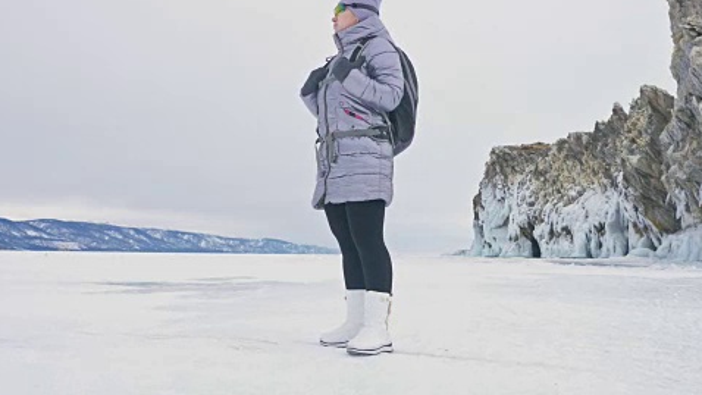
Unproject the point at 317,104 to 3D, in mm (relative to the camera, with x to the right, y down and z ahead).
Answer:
(-199, -553, 3417)

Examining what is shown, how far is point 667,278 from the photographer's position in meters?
10.4

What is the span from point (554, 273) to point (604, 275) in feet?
3.26

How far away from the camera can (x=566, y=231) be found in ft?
158

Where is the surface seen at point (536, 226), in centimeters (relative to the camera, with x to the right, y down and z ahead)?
(1708, 269, 5329)

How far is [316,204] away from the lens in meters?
3.43

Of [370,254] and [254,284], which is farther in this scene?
[254,284]

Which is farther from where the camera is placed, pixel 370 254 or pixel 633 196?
pixel 633 196

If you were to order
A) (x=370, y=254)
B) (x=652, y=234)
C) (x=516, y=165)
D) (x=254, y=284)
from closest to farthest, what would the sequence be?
(x=370, y=254) → (x=254, y=284) → (x=652, y=234) → (x=516, y=165)

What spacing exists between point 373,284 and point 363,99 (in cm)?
100

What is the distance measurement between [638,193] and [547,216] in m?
16.0

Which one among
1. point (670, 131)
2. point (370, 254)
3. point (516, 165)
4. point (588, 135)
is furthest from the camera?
point (516, 165)

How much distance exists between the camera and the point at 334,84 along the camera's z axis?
3306 millimetres

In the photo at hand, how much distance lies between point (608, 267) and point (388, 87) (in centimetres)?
1620

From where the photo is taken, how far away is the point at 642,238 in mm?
37000

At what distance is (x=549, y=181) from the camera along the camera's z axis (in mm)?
52593

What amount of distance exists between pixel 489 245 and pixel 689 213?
33.5m

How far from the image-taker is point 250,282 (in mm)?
8887

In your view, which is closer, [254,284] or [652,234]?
[254,284]

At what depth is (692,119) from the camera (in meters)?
26.8

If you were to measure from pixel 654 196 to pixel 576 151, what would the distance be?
50.3 feet

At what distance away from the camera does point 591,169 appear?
46606 millimetres

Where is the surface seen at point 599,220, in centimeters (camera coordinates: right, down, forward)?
(1855, 174, 4327)
